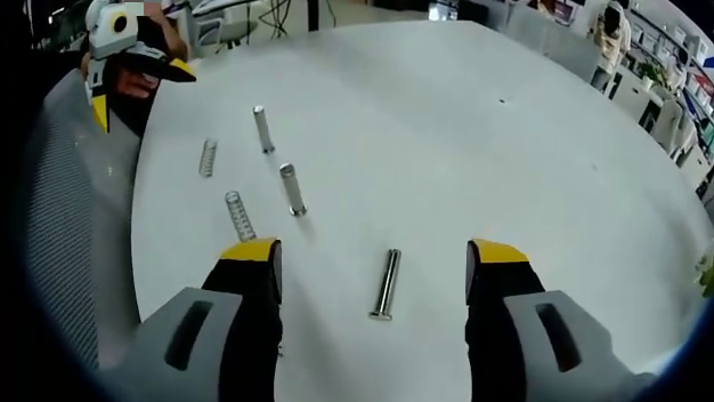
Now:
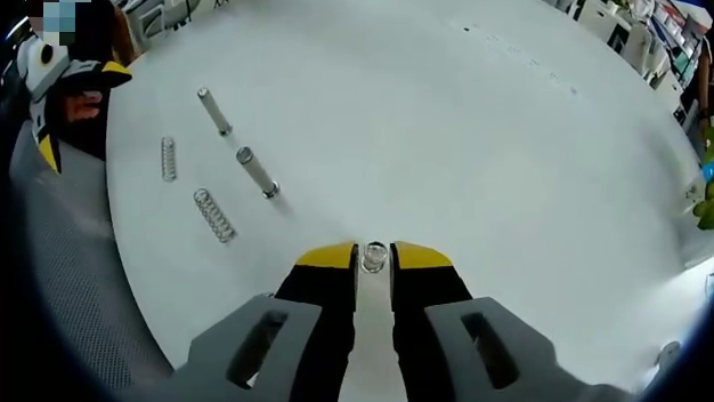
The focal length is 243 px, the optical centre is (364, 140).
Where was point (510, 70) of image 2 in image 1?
[538, 143]
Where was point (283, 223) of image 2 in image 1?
[303, 240]
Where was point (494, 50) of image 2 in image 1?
[527, 124]
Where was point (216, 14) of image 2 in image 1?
[276, 44]
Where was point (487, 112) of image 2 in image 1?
[510, 179]
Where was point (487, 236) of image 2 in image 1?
hidden
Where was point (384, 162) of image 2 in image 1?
[408, 208]
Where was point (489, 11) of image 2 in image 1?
[528, 86]
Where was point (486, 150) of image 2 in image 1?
[503, 213]
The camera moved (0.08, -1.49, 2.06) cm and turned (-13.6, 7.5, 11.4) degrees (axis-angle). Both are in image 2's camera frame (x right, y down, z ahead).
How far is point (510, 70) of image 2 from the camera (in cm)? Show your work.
Same point in image 1: (538, 143)
Lens distortion: too large to triangulate
Estimated depth ~ 29.9 cm
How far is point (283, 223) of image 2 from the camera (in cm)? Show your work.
Same point in image 1: (303, 240)
Lens distortion: too large to triangulate
Estimated depth ~ 17.2 cm
